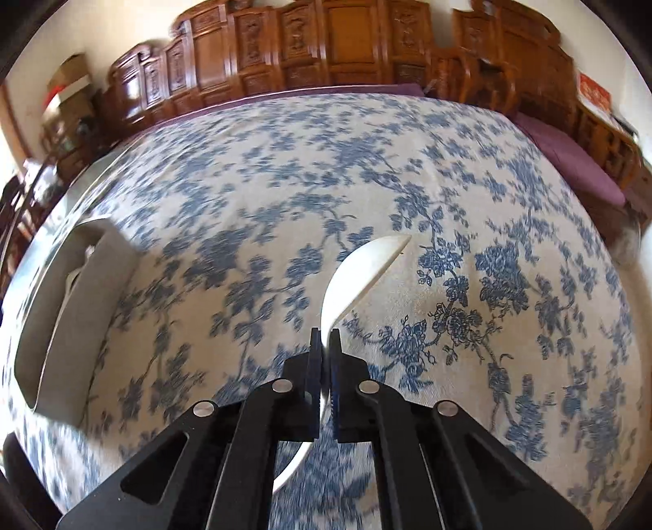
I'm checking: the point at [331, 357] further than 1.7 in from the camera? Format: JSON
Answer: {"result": true}
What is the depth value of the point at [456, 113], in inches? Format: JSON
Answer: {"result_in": 13.7}
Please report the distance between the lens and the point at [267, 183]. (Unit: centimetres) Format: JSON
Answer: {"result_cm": 24.5}
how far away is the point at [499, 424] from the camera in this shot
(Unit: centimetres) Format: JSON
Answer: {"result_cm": 10.0}
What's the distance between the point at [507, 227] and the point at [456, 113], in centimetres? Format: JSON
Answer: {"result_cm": 31.4}
